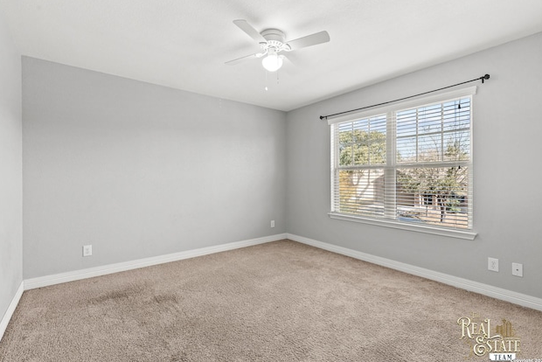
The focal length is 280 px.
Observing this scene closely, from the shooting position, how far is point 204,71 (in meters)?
3.30

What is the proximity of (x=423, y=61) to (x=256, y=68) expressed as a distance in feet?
6.03

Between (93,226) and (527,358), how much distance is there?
4.06 m

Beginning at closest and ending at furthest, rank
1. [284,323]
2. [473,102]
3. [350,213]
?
[284,323] → [473,102] → [350,213]

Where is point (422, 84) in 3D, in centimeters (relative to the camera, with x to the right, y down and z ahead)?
(176, -112, 325)

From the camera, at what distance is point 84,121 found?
3.19 m

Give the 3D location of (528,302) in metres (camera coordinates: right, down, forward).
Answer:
(2.29, 1.08, 2.49)

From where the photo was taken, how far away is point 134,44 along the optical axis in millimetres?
2627

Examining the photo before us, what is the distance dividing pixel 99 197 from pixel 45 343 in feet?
5.67

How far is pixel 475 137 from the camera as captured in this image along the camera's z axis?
2.84m

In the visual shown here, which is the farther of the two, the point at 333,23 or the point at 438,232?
the point at 438,232

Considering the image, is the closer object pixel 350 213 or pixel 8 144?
pixel 8 144

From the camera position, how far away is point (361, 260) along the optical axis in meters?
3.88

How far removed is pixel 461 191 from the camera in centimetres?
299

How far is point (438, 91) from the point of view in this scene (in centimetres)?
308

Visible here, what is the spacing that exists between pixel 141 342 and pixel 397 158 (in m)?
3.32

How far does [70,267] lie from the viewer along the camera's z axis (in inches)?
122

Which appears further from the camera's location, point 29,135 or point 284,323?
point 29,135

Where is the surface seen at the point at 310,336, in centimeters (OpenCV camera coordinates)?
(29, 113, 202)

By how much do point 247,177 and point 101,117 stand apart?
225cm

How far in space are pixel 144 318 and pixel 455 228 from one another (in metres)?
3.18

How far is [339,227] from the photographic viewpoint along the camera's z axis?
425 cm

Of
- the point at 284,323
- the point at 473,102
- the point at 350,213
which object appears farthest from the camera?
the point at 350,213
